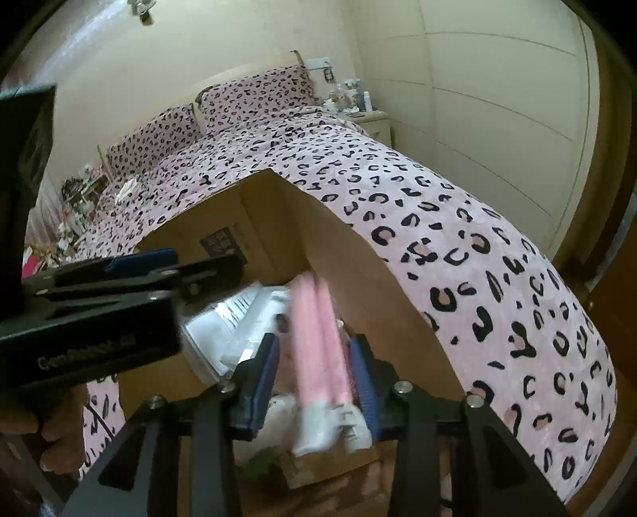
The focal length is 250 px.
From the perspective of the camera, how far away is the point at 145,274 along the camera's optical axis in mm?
139

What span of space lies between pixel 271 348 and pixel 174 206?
68.9 centimetres

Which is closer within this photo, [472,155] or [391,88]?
[472,155]

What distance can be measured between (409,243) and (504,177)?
2.640 feet

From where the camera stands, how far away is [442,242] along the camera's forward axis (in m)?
0.301

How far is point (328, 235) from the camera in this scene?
0.161m

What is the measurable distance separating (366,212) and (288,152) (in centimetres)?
46.8

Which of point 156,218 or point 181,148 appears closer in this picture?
point 156,218

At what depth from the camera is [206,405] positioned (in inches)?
2.52

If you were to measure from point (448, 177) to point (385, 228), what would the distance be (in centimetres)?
104.2

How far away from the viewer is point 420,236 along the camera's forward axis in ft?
1.045

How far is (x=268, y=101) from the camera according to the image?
1.238 metres

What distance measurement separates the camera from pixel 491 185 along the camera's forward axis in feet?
2.590

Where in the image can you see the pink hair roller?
[319, 342]

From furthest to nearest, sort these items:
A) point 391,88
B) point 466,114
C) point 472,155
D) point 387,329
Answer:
point 391,88 > point 472,155 > point 466,114 > point 387,329

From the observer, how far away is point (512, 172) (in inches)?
25.03

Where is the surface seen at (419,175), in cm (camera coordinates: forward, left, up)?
(44.1, -21.8, 20.1)

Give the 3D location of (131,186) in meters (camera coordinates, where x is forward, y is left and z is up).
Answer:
(1.025, 1.019, 0.488)
